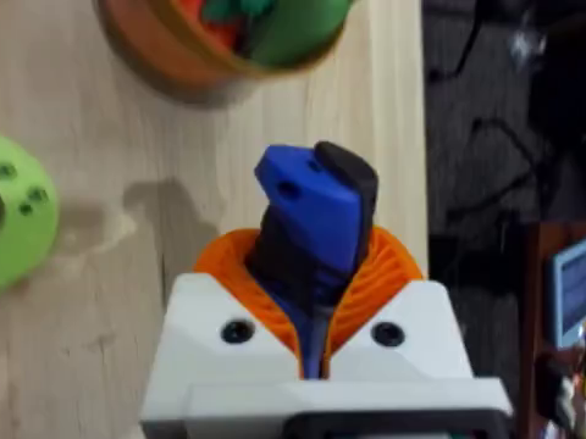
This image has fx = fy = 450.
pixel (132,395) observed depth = 30.0 cm
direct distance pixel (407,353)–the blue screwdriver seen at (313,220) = 5.3 cm
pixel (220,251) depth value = 17.5 cm
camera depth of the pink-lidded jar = no pink-lidded jar in this image
